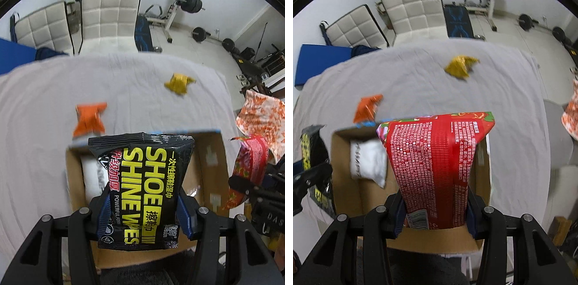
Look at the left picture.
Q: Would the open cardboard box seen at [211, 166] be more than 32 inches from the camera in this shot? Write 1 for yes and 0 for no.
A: 0
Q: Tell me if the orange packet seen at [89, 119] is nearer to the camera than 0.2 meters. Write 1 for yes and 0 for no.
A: 0
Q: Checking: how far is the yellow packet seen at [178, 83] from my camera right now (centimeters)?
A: 39.6 centimeters
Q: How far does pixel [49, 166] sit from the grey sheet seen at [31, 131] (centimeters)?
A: 13.0 centimeters
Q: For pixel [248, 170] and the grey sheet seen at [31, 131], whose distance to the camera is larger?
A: the grey sheet seen at [31, 131]
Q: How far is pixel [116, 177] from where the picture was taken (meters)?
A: 0.094 meters
